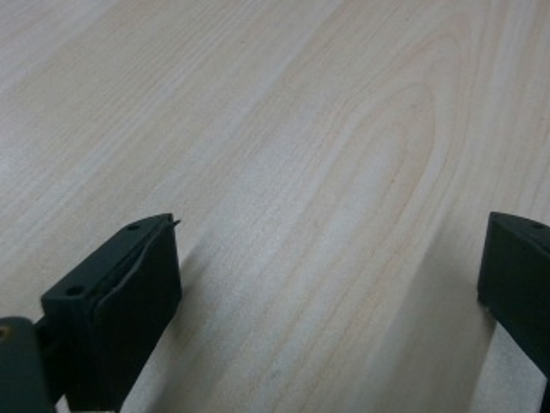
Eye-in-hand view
For my depth test, please say which of the spot at pixel (458, 276) and the spot at pixel (226, 152) is the farther object.
The spot at pixel (226, 152).
Report the depth value at the spot at pixel (413, 233).
11.2cm.
which is deeper the spot at pixel (167, 97) or the spot at pixel (378, 357)
The spot at pixel (167, 97).
